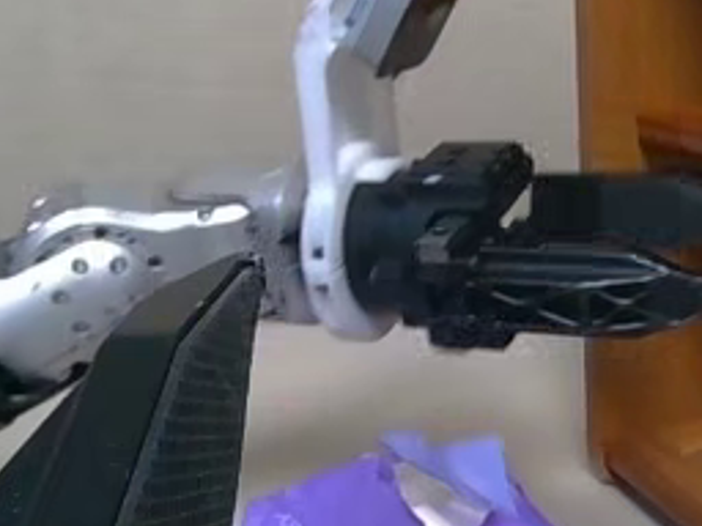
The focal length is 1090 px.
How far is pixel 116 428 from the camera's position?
82 millimetres

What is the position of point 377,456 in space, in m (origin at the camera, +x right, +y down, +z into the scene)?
(0.009, 0.059, 0.335)

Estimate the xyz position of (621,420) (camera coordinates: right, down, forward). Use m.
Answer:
(0.110, 0.064, 0.434)

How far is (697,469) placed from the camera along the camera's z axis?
16.42 inches

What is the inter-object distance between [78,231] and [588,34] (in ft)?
0.61

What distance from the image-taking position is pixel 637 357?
42.3 cm

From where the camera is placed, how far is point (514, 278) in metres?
0.31

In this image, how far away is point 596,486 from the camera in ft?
1.52

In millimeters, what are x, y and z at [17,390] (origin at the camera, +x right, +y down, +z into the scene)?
(-106, 41, 366)

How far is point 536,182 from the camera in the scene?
1.123ft

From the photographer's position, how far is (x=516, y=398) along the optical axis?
0.54 m

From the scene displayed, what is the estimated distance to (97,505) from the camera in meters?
0.07

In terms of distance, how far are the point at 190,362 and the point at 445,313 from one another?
236mm

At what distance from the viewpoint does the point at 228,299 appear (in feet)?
0.34

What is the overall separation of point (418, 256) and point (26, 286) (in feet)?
0.41

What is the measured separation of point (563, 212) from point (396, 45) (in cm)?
7.7
